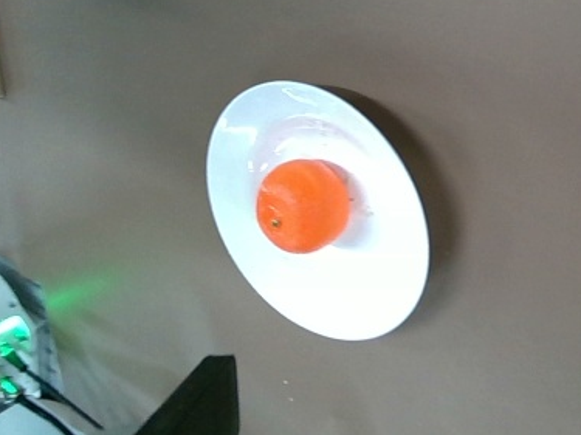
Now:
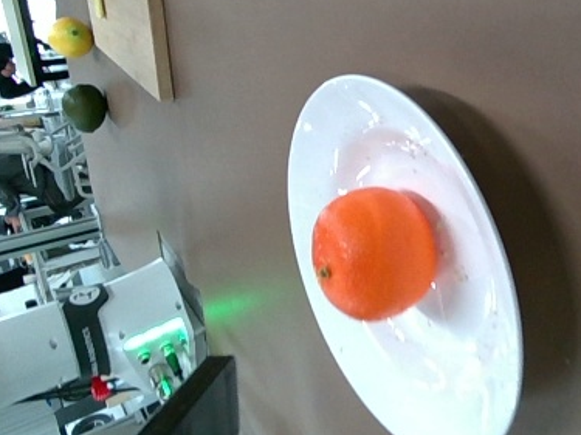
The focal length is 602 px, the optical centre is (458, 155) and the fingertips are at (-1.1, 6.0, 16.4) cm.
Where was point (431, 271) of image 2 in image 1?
[346, 214]
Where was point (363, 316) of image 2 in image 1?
[301, 250]
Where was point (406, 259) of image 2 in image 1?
[334, 205]
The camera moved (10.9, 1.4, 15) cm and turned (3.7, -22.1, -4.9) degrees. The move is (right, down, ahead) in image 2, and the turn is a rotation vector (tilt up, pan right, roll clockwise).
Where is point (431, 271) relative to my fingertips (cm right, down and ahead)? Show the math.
Match in image 1: (346, 214)
Lens distortion: small
Corrected for the turn = (346, 214) rotated by (-3.7, 22.1, 4.9) degrees = (575, 254)
Parallax in x = 575 - 431 = 144 px
Pixels from centre = 575 - 458 = 117 px
Depth = (focal length * move right - pixels from centre * move ahead) / parallax = (602 * 10.9 - 117 * 15) / 144 = (6561.8 - 1755) / 144 = 4806.8 / 144 = 33.4 cm
Right of the camera = (x - centre x) * depth / focal length = (431 - 458) * 33.4 / 602 = -1.5 cm
Down from the camera = (y - centre y) * depth / focal length = (271 - 155) * 33.4 / 602 = 6.4 cm
From the fingertips = (right, down, depth) - fingertips = (-1.5, 6.4, 33.4) - (-1.1, 6.0, 16.4) = (-0.4, 0.4, 17.0) cm
Between the fingers? no
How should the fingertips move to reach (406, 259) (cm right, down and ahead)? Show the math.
Match in image 1: (334, 205)
Lens distortion: small
Corrected for the turn = (334, 205) rotated by (-3.7, 22.1, 4.9) degrees = (563, 244)
Parallax in x = 563 - 406 = 157 px
Pixels from centre = 563 - 458 = 105 px
Depth = (focal length * move right - pixels from centre * move ahead) / parallax = (602 * 10.9 - 105 * 15) / 157 = (6561.8 - 1575) / 157 = 4986.8 / 157 = 31.8 cm
Right of the camera = (x - centre x) * depth / focal length = (406 - 458) * 31.8 / 602 = -2.7 cm
Down from the camera = (y - centre y) * depth / focal length = (259 - 155) * 31.8 / 602 = 5.5 cm
From the fingertips = (right, down, depth) - fingertips = (-2.7, 5.5, 31.8) - (-1.1, 6.0, 16.4) = (-1.6, -0.5, 15.4) cm
Between the fingers? no
